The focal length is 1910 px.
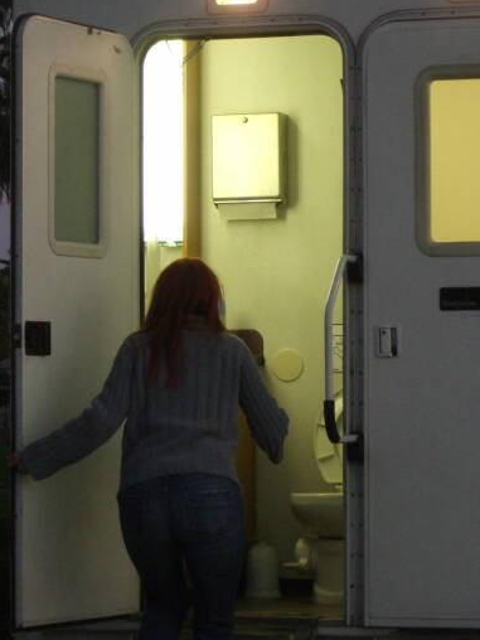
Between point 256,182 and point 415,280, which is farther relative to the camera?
point 256,182

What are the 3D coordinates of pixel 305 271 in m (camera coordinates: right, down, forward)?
(0.28, -0.21, 8.29)

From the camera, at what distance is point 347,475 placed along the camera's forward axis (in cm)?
592

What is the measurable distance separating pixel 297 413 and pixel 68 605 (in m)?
2.44

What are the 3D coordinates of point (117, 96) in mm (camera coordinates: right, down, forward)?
(-397, -726, 6219)

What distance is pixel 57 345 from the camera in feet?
19.9

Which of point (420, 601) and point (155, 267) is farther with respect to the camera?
point (155, 267)

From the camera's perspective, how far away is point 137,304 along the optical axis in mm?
6341

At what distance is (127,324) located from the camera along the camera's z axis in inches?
248

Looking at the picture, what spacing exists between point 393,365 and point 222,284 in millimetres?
2590

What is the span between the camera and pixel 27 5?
20.7ft

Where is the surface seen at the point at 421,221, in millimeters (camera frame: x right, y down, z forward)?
(559, -305, 5873)

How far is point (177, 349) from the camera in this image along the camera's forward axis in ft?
18.8

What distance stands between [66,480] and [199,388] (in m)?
0.61

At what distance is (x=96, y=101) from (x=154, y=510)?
1.41 m

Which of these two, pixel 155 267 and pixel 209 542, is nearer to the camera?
pixel 209 542

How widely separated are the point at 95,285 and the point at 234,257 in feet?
7.31

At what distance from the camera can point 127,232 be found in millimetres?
6300

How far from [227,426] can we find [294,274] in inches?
102

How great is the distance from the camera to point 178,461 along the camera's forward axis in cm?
566

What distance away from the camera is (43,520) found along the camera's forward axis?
5.98 m
